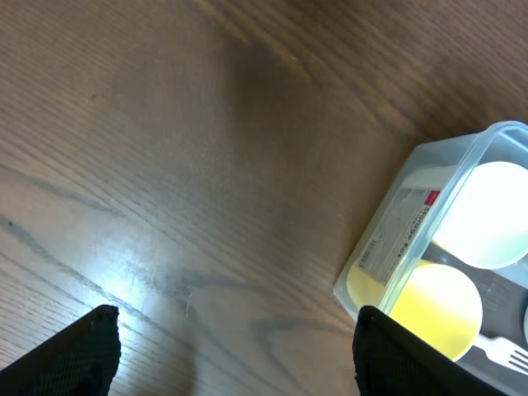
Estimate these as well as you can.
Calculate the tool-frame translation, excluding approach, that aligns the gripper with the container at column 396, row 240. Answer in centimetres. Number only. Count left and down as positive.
[-12.4, 7.3]
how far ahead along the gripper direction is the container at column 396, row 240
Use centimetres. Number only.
15.4
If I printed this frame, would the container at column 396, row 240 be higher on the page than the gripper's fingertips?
yes
